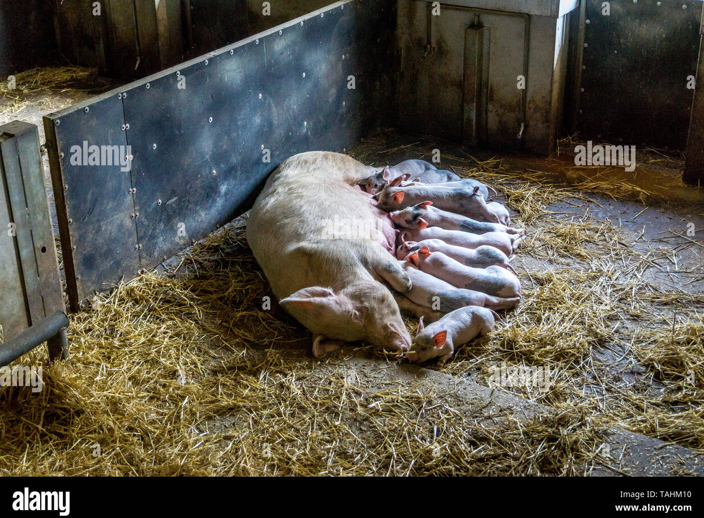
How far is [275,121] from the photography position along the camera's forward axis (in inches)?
250

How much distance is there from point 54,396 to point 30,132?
137 centimetres

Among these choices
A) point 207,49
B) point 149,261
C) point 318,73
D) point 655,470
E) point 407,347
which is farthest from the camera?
point 207,49

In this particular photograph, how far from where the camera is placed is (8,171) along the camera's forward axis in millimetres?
4143

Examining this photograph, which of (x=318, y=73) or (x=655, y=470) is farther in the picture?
(x=318, y=73)

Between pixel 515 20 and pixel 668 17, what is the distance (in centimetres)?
126

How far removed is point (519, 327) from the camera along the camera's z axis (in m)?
4.94

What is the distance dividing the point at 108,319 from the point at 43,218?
87cm

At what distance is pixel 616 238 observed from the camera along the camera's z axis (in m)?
5.99

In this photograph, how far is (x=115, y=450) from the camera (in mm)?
3960

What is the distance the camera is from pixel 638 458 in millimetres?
3796

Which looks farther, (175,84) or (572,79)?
(572,79)

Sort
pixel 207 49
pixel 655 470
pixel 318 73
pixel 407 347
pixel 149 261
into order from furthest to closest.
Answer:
pixel 207 49 > pixel 318 73 > pixel 149 261 > pixel 407 347 > pixel 655 470

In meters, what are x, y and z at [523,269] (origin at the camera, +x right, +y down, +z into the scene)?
(1.17, 0.07, 5.59)

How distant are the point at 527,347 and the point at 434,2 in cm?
386

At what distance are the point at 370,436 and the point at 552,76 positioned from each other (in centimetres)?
423

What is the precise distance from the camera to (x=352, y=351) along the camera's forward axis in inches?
185

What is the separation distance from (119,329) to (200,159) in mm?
1415

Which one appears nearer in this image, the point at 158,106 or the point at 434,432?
the point at 434,432

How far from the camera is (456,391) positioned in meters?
4.32

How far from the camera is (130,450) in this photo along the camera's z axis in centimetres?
396

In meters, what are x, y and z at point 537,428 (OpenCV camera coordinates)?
(0.90, 0.82, 3.97)

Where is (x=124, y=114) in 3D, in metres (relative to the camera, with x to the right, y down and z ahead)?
(-1.41, -0.89, 5.04)
